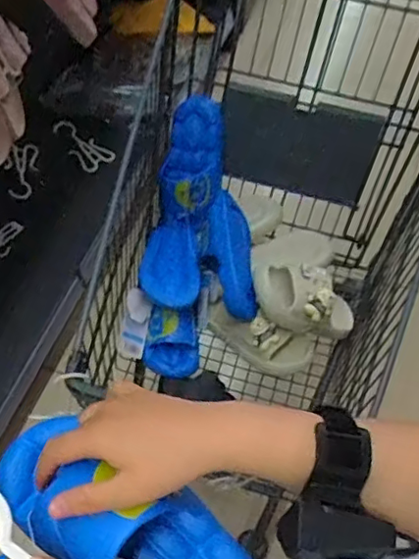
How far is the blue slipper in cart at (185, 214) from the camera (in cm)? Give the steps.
Edge pixels: (206, 96), (163, 307)
True size ≈ 36.5 cm
Size in the image = √((206 − 163)² + (307 − 96)²) = 215 px
Focal length ≈ 590 px
Depth = focal length × true size ÷ size in the image = 590 × 36.5 ÷ 215 = 100.2 cm
